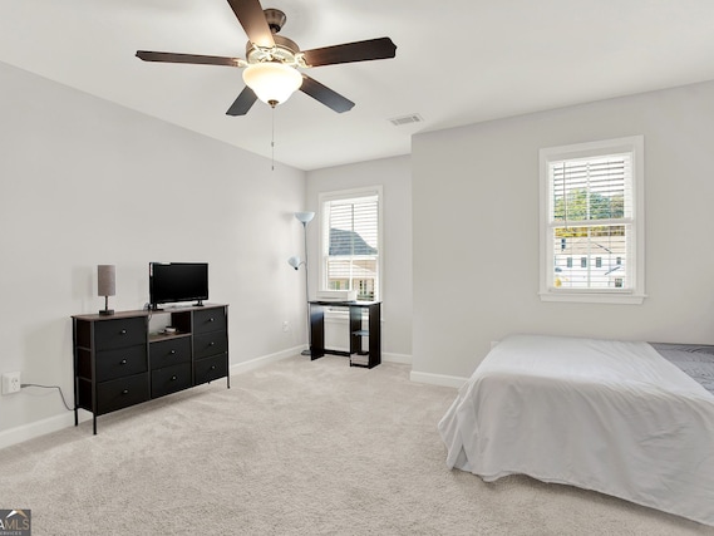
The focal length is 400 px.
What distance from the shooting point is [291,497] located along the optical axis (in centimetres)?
217

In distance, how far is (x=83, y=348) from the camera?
307 centimetres

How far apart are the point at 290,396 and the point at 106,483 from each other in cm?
176

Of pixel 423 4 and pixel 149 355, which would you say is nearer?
pixel 423 4

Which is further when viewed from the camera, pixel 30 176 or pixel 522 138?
pixel 522 138

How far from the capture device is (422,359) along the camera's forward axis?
14.3ft

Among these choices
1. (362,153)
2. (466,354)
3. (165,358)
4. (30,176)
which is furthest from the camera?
(362,153)

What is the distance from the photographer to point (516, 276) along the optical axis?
3869mm

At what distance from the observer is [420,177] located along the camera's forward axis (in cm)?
435

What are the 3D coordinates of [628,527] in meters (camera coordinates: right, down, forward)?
(1.30, 1.25, 1.92)

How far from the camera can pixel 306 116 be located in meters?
3.79

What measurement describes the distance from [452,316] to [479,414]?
181 centimetres

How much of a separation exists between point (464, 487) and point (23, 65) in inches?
162

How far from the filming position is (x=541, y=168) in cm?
374

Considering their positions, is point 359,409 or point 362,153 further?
point 362,153

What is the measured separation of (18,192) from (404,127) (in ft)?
11.0

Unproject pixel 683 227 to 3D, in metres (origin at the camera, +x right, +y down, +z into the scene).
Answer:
(2.63, -0.32, 3.24)

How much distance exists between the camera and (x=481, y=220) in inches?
159

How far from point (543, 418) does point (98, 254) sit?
3596 mm

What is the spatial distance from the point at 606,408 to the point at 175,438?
2831 millimetres

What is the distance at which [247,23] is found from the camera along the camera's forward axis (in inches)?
74.3

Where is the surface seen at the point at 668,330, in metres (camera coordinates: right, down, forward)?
(2.56, 0.52, 3.30)

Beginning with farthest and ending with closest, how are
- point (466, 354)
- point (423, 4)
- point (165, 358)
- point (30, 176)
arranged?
point (466, 354) → point (165, 358) → point (30, 176) → point (423, 4)
